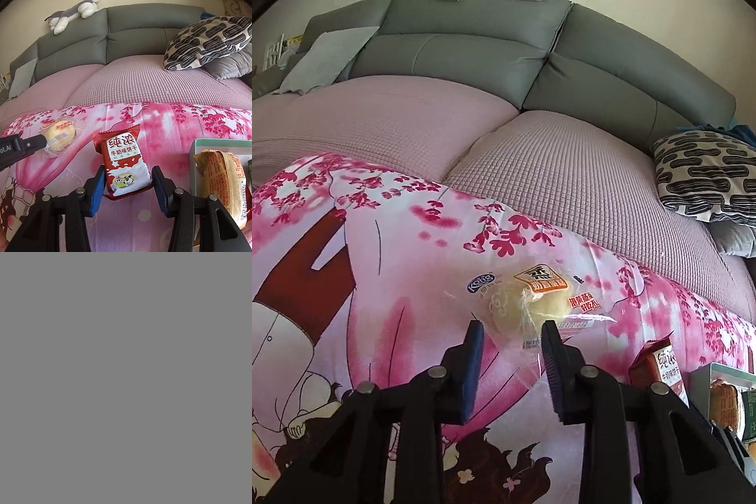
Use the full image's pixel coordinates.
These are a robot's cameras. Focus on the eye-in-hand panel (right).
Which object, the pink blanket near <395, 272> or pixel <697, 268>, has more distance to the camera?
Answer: pixel <697, 268>
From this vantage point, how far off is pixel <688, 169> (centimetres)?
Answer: approx. 33.6 centimetres
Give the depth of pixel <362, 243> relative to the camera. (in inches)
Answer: approx. 6.6 inches
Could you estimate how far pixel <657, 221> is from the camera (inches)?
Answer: approx. 12.4 inches
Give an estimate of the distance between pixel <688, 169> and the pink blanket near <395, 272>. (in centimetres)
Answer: approx. 49.7 centimetres
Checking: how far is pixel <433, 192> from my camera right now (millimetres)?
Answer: approx. 240 millimetres
